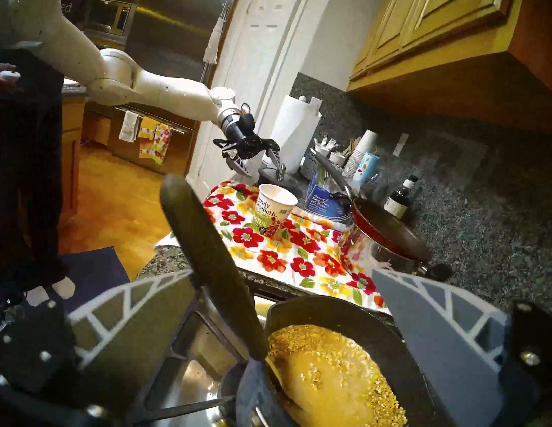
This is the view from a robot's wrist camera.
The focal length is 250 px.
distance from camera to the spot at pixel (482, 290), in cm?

Its depth is about 44.9 centimetres.

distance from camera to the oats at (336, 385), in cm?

Its depth is about 21.0 centimetres.

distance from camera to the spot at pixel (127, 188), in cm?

Its depth is about 213.9 centimetres.

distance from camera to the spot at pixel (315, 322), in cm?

Its depth is about 25.9 centimetres.

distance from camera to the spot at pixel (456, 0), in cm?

Its depth is about 34.2 centimetres.

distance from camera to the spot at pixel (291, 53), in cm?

Its depth is about 146.6 centimetres.

